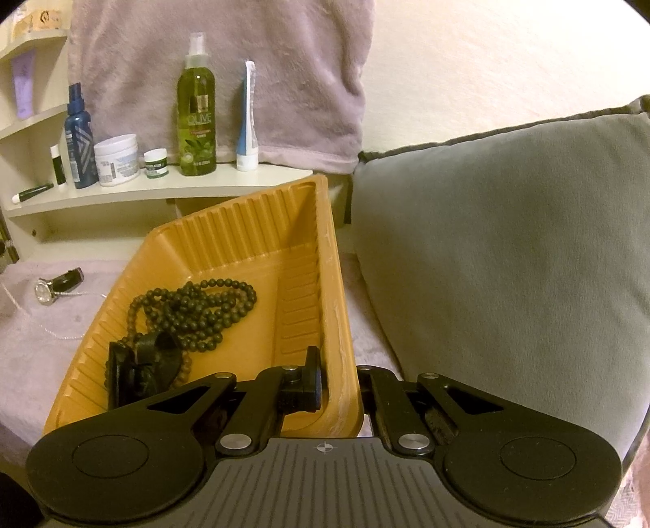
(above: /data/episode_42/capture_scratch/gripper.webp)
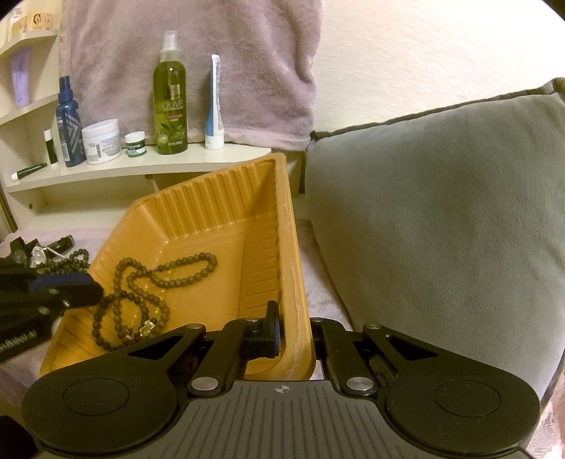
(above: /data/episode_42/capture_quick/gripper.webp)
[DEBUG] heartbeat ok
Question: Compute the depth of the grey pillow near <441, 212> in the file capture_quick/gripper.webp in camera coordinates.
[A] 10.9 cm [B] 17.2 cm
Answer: B

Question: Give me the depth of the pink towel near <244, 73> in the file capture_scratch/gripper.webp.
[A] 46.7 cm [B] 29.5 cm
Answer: B

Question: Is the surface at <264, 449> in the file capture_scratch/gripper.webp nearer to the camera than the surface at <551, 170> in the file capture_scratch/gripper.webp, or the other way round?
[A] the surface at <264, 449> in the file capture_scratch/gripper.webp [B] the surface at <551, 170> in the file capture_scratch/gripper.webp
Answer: A

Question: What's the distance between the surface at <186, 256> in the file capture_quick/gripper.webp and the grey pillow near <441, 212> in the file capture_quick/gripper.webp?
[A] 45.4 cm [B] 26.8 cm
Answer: B

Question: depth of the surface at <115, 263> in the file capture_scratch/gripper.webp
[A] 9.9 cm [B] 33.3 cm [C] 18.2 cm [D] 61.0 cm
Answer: B

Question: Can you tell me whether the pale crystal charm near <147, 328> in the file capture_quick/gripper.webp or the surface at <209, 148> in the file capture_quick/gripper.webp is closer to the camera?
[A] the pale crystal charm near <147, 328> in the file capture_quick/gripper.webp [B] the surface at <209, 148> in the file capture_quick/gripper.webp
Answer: A

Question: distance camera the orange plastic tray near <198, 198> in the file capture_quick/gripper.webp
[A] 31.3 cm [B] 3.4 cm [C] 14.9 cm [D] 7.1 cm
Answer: A

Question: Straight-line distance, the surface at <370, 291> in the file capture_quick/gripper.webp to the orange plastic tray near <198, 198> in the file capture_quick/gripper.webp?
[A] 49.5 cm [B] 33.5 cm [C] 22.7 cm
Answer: C

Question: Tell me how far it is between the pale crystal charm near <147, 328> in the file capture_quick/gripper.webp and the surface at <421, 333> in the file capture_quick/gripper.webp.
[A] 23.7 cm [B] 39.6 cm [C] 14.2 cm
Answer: A

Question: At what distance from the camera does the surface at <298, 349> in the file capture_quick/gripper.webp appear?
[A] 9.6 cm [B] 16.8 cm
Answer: A

